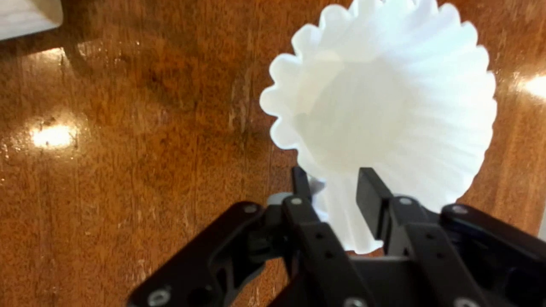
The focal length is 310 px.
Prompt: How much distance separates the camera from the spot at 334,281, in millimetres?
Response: approximately 76 millimetres

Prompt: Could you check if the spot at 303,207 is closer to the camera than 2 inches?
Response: nope

